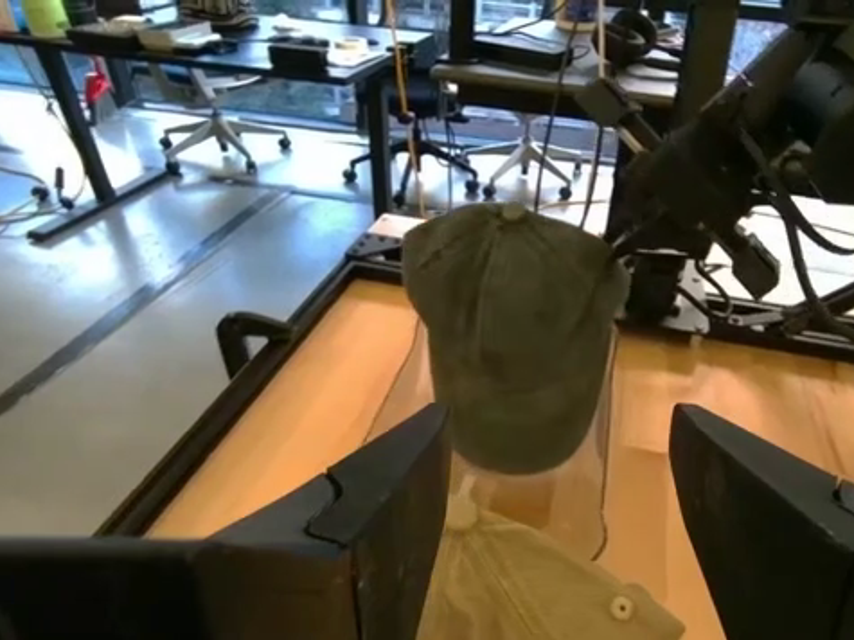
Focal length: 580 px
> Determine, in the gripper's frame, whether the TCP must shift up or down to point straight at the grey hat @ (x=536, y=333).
down
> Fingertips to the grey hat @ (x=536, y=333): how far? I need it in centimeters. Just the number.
32.5
